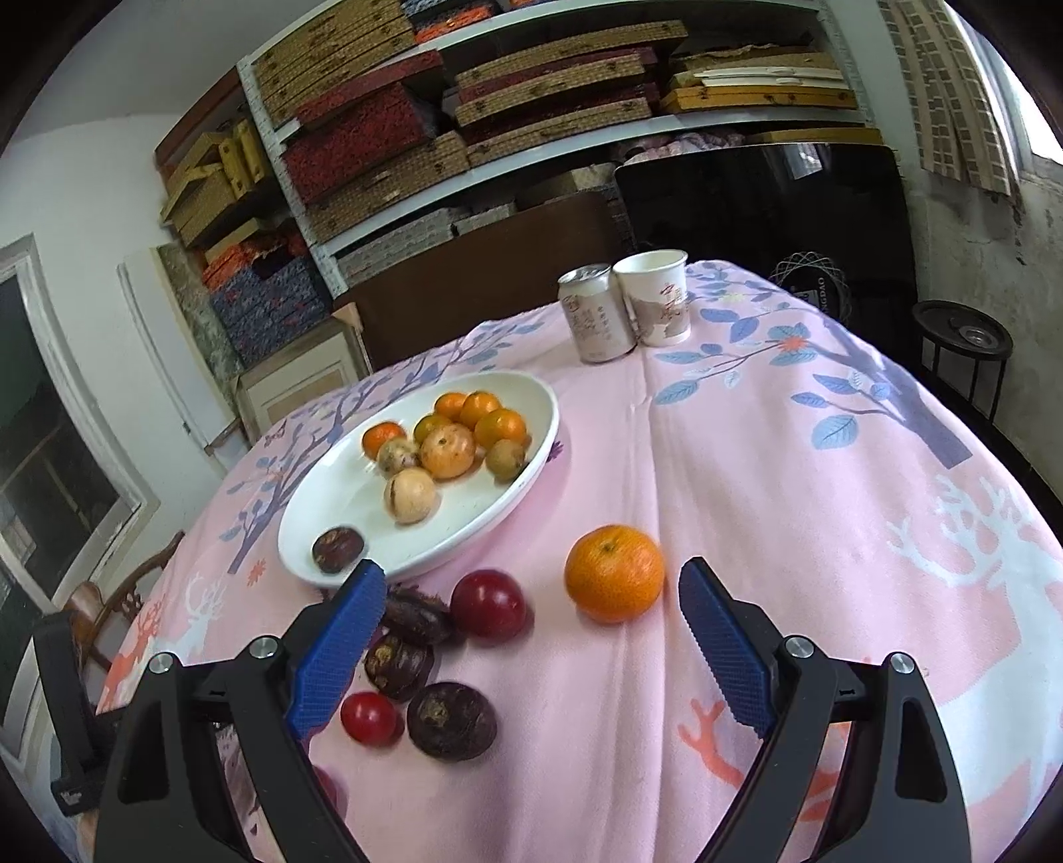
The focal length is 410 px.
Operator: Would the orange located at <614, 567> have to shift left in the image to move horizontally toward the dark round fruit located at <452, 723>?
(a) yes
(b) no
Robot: (a)
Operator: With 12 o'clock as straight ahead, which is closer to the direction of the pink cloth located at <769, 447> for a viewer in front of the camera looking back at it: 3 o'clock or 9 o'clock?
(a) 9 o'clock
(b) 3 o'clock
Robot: (a)
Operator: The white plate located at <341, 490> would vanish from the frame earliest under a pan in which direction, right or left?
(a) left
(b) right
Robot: (b)
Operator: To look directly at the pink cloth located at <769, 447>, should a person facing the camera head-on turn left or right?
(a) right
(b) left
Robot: (b)
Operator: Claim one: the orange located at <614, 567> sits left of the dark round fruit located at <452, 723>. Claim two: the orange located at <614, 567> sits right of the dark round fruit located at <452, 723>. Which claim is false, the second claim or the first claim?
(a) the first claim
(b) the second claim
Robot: (a)
